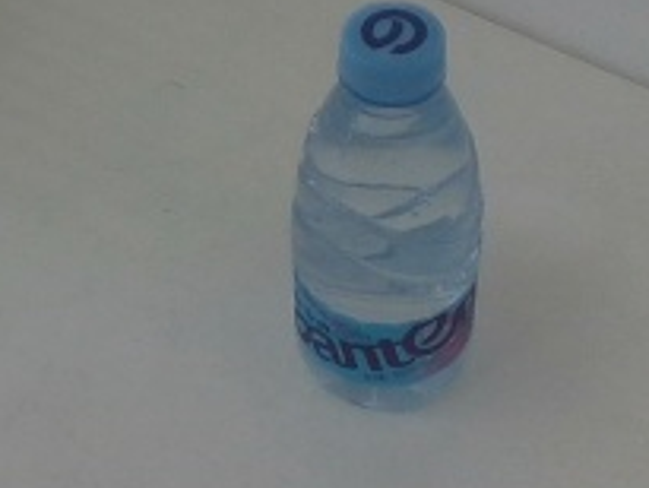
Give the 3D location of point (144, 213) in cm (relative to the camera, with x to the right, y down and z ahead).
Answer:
(-7.5, -1.2, 59.2)

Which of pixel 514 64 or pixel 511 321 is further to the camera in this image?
pixel 514 64

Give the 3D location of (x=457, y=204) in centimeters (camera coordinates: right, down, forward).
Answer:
(4.1, -1.3, 45.5)

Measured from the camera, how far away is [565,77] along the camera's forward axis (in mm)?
654

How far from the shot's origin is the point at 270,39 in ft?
2.175

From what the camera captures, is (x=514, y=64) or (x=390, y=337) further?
(x=514, y=64)

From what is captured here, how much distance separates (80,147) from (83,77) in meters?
0.044

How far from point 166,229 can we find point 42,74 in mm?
110

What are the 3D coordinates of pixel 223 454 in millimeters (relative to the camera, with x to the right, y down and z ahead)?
(-37, 76, 522)

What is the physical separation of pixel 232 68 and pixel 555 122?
14.4cm

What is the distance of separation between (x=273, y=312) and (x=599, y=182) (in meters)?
0.152

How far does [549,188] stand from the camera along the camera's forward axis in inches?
24.08

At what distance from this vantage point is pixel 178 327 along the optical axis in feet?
1.826

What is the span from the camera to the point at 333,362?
510mm

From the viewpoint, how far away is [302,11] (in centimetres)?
67.7

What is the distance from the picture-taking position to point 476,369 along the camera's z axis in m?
0.552

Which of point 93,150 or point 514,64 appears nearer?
point 93,150

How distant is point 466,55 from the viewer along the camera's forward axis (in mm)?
661

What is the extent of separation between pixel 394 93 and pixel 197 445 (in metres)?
0.171

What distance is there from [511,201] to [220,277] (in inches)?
4.99

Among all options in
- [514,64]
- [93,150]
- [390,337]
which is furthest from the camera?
[514,64]

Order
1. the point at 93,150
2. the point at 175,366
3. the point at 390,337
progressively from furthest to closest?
the point at 93,150, the point at 175,366, the point at 390,337

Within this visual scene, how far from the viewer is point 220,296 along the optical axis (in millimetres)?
566
